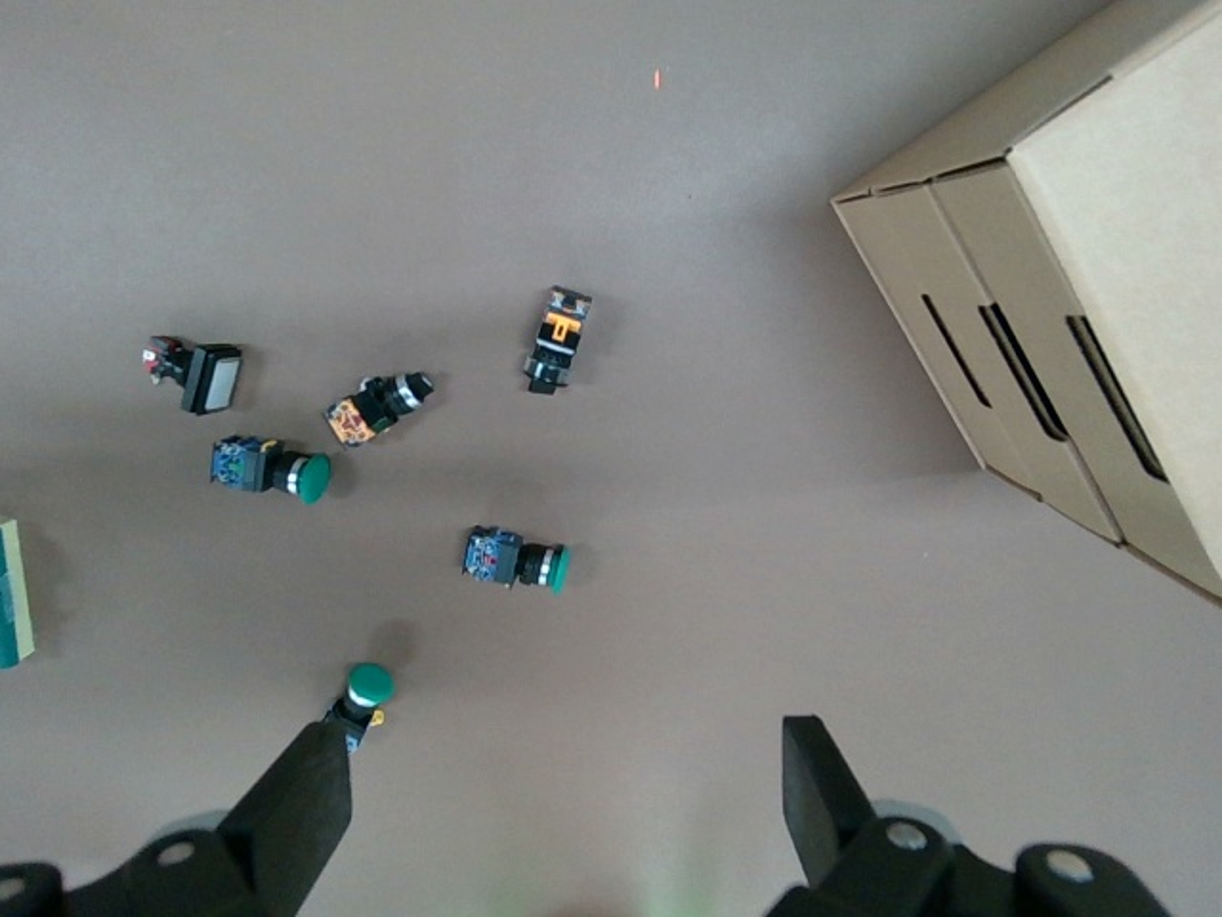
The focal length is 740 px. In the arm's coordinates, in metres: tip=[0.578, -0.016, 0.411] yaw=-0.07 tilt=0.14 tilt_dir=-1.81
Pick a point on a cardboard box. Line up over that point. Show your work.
Cardboard box: at (1037, 239)
Going straight down, the gripper lands at: (608, 402)
Error right in the image ≈ 0.183 m
Error up in the image ≈ 0.109 m
Image right, in the arm's axes = (cos(yaw), sin(yaw)) = (cos(-0.07), sin(-0.07)) = (0.998, -0.070)
Image up, in the arm's axes = (-sin(yaw), cos(yaw)) = (0.070, 0.998)
Move = error right × image right + error up × image up = 0.183 × (0.998, -0.070) + 0.109 × (0.070, 0.998) = (0.190, 0.096) m
New position = tip + move = (0.578, -0.016) + (0.190, 0.096) = (0.768, 0.080) m
Distance to move = √(0.190² + 0.096²) = 0.213 m
Lined up to begin with (within 0.02 m)? 0.213 ≥ 0.02, so no
